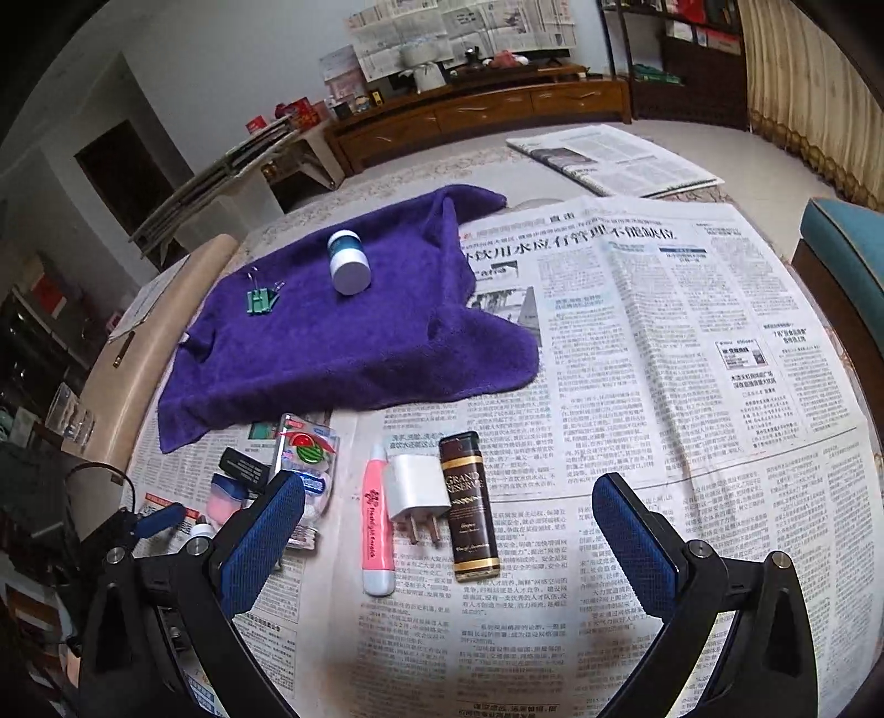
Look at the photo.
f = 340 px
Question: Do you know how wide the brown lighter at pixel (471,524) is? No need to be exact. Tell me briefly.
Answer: Measured across, the brown lighter at pixel (471,524) comes to 2 cm.

